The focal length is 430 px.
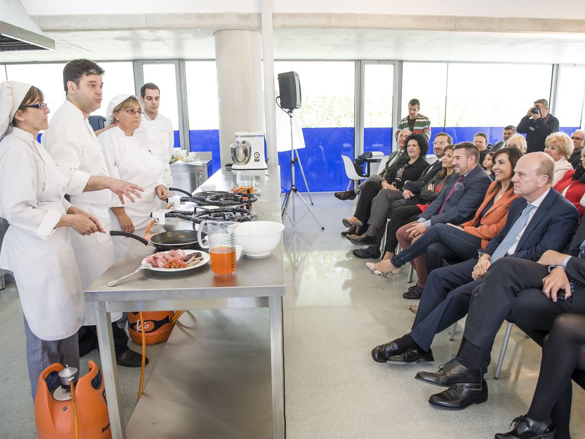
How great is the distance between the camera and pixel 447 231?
2786 millimetres

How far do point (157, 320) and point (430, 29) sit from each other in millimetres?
4856

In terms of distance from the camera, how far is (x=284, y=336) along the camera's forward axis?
2.68m

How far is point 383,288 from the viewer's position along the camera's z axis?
11.3 feet

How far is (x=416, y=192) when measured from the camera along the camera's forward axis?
162 inches

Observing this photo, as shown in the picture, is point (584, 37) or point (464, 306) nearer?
point (464, 306)

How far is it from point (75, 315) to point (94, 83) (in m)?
1.11

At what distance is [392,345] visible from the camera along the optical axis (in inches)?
93.2

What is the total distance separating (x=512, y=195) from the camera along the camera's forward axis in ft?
8.59

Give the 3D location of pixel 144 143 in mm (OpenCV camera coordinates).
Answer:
(-960, -493, 2847)

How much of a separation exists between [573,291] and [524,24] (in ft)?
16.3

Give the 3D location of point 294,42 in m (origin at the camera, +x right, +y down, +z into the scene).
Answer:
(0.03, -2.54, 6.20)

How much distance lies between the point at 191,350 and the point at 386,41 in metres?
5.39

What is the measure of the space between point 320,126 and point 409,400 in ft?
21.8

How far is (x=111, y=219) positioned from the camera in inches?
100

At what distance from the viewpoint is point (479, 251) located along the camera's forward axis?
2.52 meters

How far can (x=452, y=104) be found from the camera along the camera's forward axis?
27.0 feet

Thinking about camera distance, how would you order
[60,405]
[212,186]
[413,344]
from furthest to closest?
[212,186] → [413,344] → [60,405]

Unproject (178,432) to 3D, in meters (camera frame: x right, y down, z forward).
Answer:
(-0.46, 0.86, 1.76)

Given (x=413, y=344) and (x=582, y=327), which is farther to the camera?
(x=413, y=344)

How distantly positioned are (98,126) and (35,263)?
448 centimetres

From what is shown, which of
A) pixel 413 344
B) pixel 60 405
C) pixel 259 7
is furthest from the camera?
pixel 259 7

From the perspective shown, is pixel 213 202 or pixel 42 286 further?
pixel 213 202
